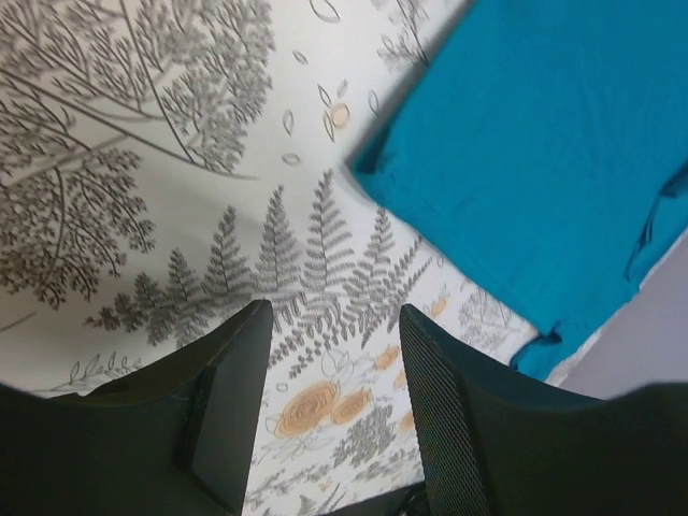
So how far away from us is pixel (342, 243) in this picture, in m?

Roughly 0.172 m.

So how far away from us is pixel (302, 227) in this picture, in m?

Roughly 0.154 m.

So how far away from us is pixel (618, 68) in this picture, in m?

Roughly 0.228 m.

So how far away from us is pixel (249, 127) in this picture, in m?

Roughly 0.120 m.

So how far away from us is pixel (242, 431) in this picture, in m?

Roughly 0.109 m.

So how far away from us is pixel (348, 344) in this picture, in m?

Roughly 0.218 m.

